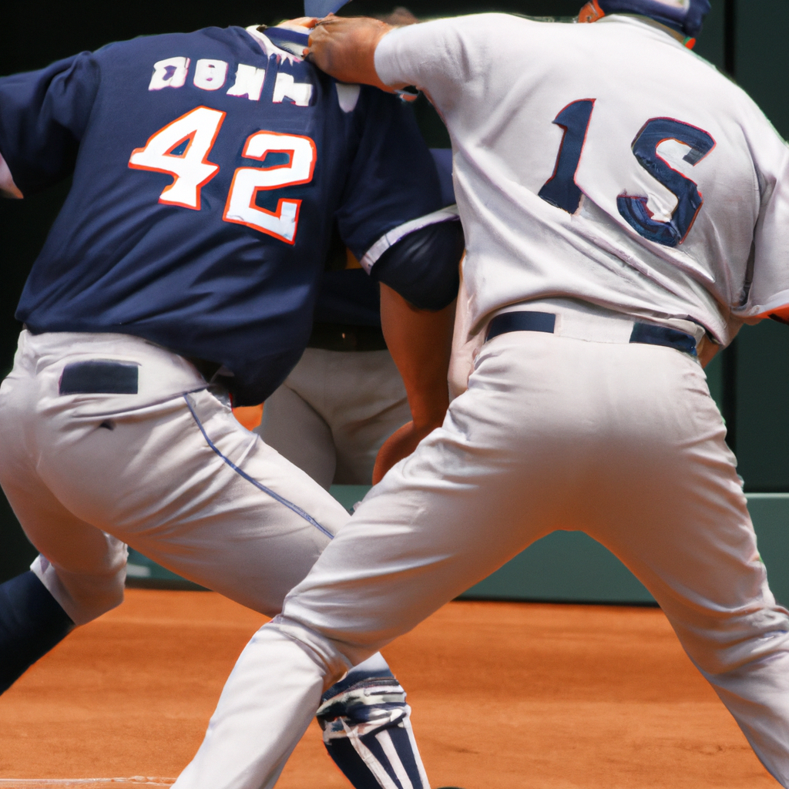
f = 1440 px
Relative to the camera, the navy jersey sleeve at x=386, y=172 sits at a depth of two hundred fifty-two centimetres.
Looking through the camera, the white jersey sleeve at x=425, y=58 is about two hundred twenty-nine centimetres away.
As the crow flies, the white jersey sleeve at x=425, y=58 to the point at x=283, y=542 is eighty-one centimetres.
Seen from the camera, the point at x=443, y=214 lies at a depth of two hundred fifty-four centimetres.
The point at x=532, y=232 appears at a camera distance of two hundred twenty-five centimetres.
Looking through the camera, the point at x=424, y=267 is about two hundred fifty-two centimetres away.
From the viewpoint of this photo, the point at x=283, y=542 is two hundred thirty-five centimetres away.
